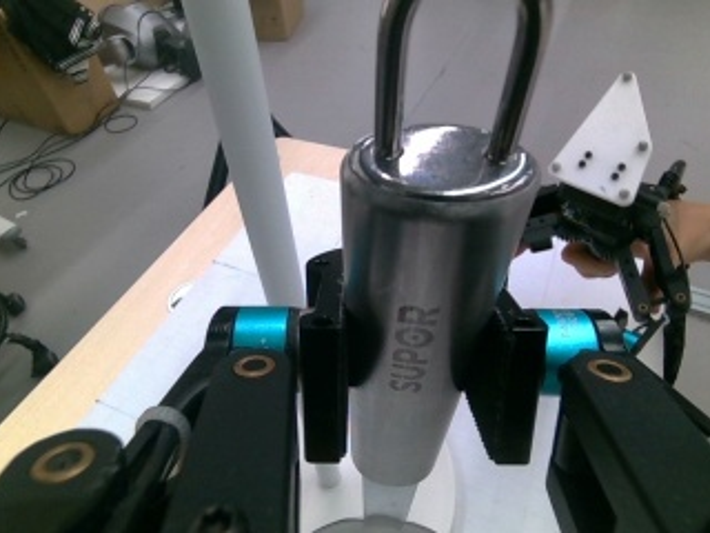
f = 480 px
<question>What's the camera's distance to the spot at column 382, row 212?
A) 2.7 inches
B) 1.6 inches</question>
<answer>A</answer>
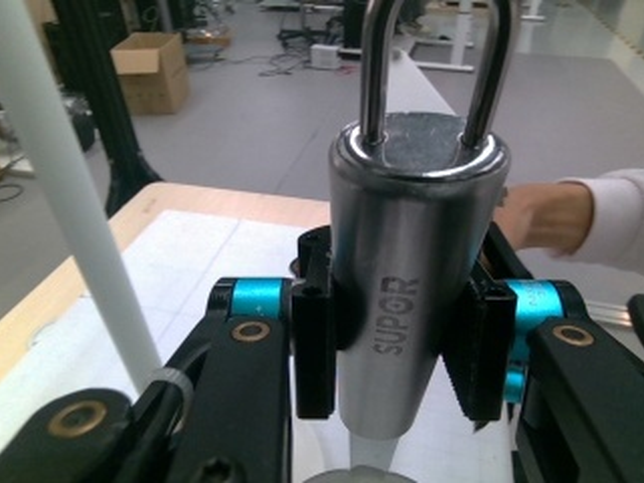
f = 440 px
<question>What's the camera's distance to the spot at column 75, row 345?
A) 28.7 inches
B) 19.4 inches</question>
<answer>B</answer>
